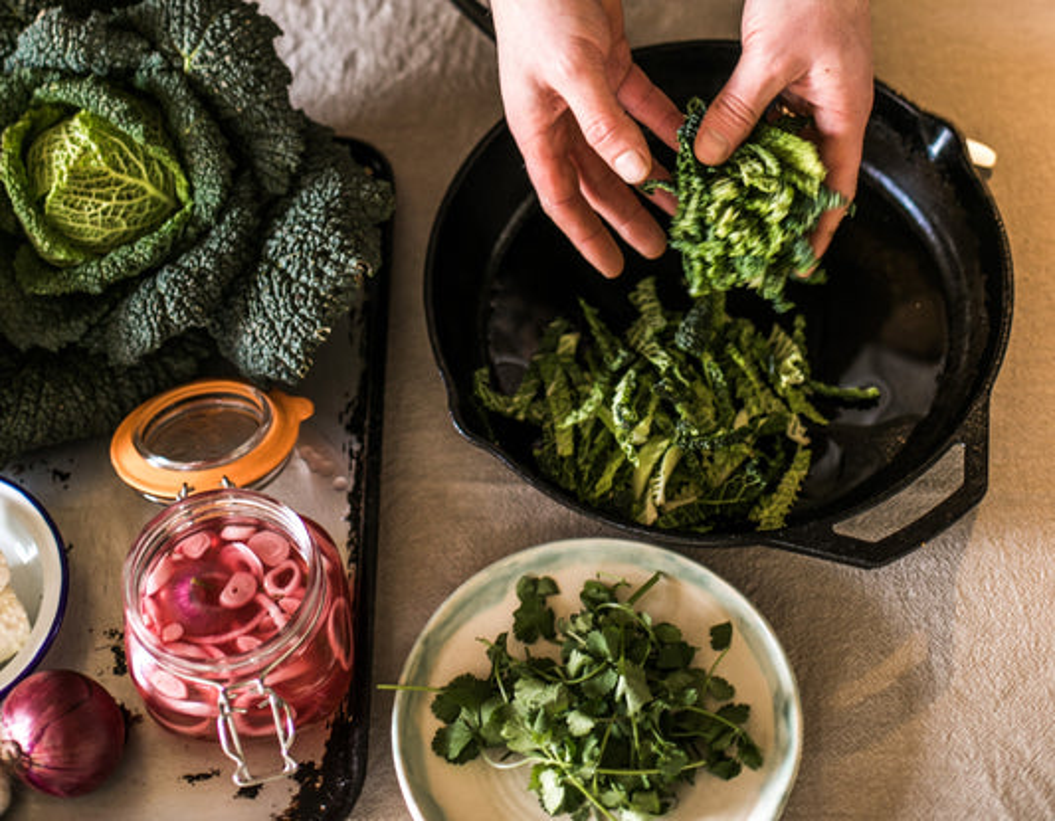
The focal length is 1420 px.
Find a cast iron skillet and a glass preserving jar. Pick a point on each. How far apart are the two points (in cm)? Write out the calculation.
Cast iron skillet: pixel (858, 319), depth ≈ 73.1 cm
Glass preserving jar: pixel (230, 576), depth ≈ 60.9 cm
Difference in the image plane ≈ 32.1 cm
Depth difference = 73.1 − 60.9 = 12.2 cm
Total distance = √(difference in the image plane² + depth difference²) = √(32.1² + 12.2²) = 34.3 cm
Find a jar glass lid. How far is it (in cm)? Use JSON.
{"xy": [206, 438], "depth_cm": 71.7}
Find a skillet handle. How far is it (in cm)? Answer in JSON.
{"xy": [917, 527], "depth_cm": 62.1}
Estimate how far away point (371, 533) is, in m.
0.699
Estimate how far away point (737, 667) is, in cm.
63.7
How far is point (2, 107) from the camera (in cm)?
70.7
